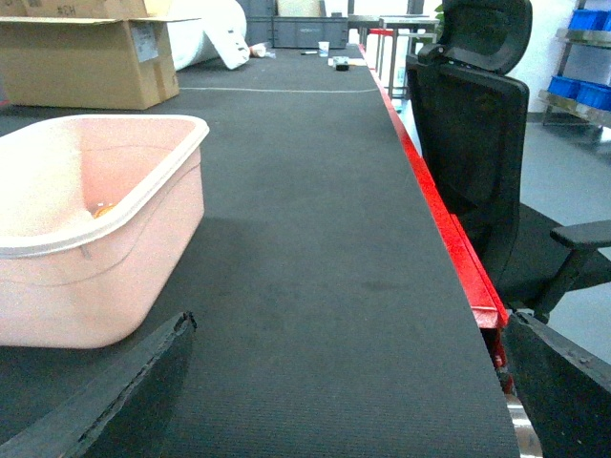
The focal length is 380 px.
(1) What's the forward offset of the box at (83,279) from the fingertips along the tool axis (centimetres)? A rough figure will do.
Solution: 16 centimetres
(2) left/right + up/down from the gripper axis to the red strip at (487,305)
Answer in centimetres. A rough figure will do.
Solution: 19 centimetres to the right, 21 centimetres down
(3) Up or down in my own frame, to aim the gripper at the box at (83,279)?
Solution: Down
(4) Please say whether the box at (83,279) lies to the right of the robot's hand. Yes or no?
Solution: No
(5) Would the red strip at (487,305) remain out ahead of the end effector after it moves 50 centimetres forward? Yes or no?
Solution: No
